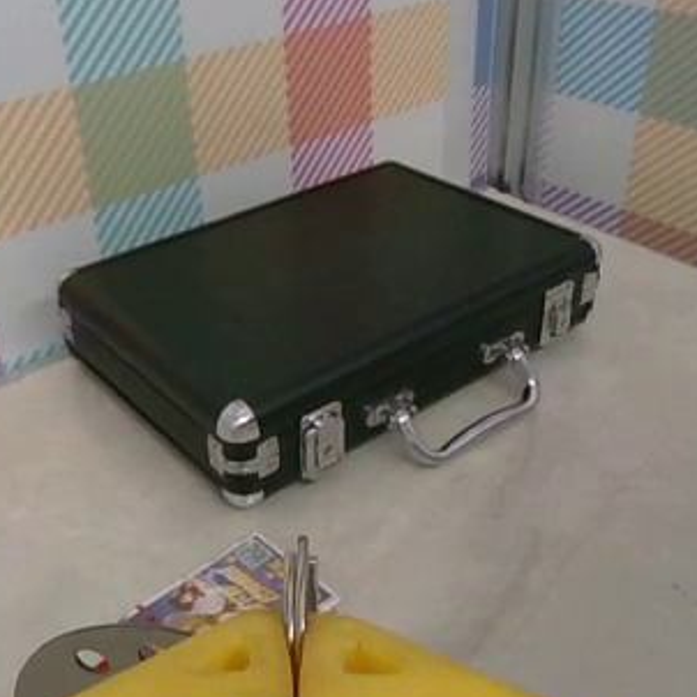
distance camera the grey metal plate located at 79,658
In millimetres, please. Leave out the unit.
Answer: 387
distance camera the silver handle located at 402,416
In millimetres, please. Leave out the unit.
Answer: 496
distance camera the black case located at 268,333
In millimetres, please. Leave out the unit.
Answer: 502
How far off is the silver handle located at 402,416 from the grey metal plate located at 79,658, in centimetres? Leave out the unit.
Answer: 20.9
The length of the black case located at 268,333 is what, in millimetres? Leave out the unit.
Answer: 309
